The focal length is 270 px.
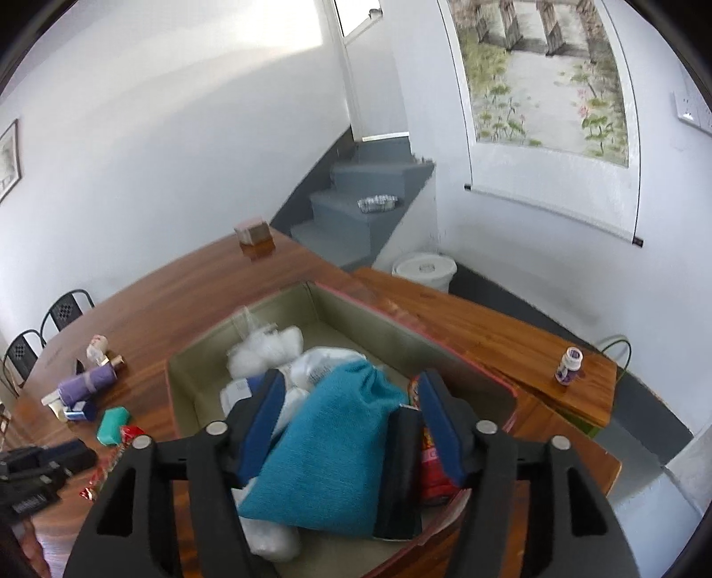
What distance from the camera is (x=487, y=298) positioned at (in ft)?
4.051

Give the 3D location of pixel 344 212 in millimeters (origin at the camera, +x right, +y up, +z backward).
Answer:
(-35, 515, -1472)

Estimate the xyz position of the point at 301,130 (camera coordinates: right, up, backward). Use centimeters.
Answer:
(-36.6, 128.2, -169.6)

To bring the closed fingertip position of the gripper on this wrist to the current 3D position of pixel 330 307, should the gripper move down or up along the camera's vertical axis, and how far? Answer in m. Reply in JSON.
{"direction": "up", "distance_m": 0.034}

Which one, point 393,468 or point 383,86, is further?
point 383,86

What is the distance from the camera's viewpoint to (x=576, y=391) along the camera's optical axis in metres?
0.446

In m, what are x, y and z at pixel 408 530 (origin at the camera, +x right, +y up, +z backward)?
(0.030, -0.118, -0.104)

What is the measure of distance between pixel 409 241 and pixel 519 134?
0.819 m

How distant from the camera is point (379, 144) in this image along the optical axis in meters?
1.654

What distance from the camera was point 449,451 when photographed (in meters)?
0.071

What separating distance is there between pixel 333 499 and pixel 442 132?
1.391 metres

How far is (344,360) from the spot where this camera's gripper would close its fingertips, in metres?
0.061

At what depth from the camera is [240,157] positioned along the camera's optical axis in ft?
5.236

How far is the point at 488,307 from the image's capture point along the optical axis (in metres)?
1.234

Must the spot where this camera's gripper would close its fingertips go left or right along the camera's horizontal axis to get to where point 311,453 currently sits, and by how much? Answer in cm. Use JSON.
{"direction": "left", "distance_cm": 2.2}

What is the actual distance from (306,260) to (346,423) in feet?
1.269

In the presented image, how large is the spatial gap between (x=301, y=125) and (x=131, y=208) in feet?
4.478

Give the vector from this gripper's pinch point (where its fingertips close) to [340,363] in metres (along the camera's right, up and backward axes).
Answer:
(-0.008, -0.005, -0.059)

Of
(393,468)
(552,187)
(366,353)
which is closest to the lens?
(393,468)

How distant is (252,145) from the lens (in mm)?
1591

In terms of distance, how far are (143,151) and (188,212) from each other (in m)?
0.584

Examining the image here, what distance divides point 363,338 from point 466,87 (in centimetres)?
115.8

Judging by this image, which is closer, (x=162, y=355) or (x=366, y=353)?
(x=366, y=353)

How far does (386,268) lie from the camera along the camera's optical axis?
1456mm

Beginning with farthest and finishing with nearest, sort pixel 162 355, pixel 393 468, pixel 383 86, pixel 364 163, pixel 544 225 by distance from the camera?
pixel 364 163 > pixel 383 86 > pixel 544 225 > pixel 162 355 > pixel 393 468

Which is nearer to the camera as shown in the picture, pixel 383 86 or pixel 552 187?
pixel 552 187

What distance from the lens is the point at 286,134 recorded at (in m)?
1.664
